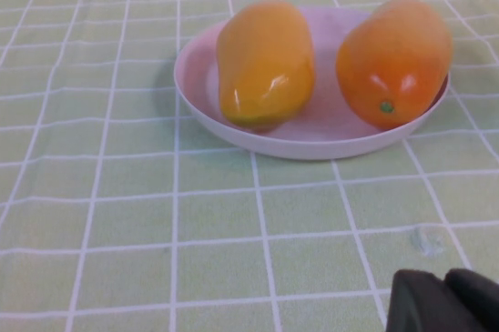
Give me the width of the mango near column 266, row 62, please. Roughly is fine.
6 cm
Report the depth value at the plate near column 327, row 132. Roughly is fine.
Roughly 36 cm from the viewpoint.
Work out how far the mango near column 266, row 62 is from the plate near column 327, row 132. Roughly is fine.
Roughly 6 cm in a straight line.
